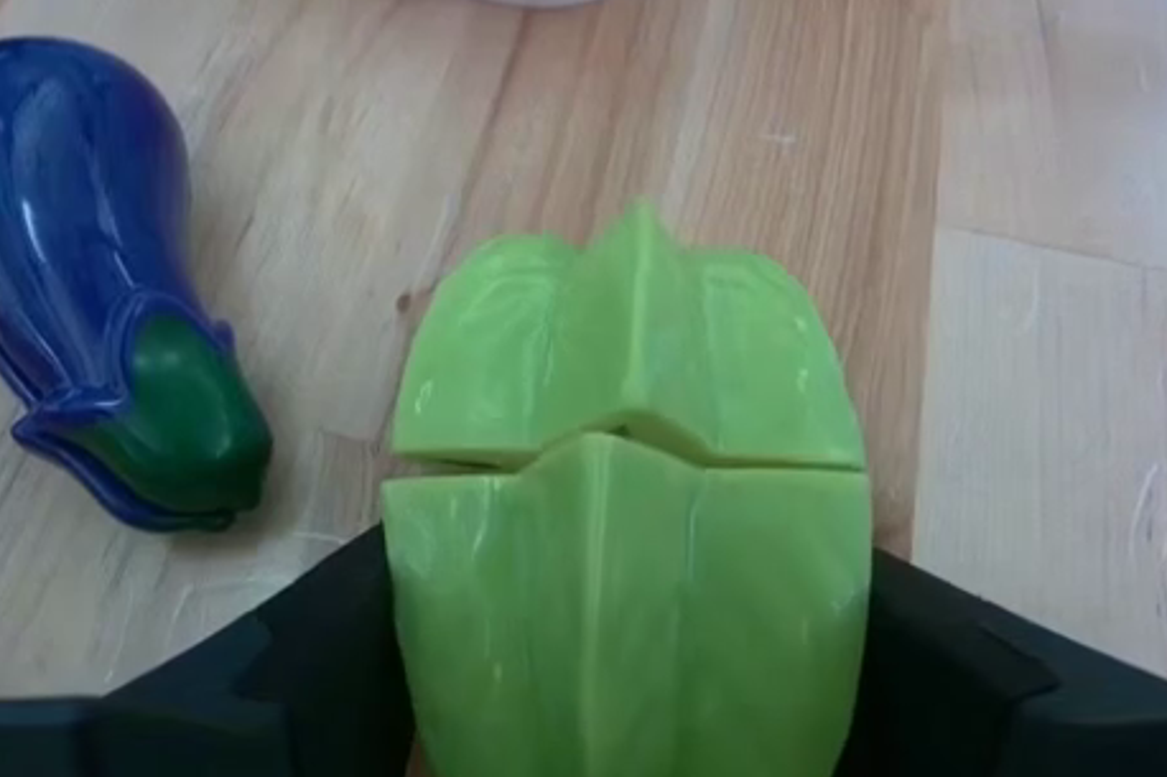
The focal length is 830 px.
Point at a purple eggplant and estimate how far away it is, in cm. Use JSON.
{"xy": [82, 273], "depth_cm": 10.2}
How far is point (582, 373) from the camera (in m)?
0.081
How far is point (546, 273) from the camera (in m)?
0.092
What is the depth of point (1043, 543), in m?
0.113
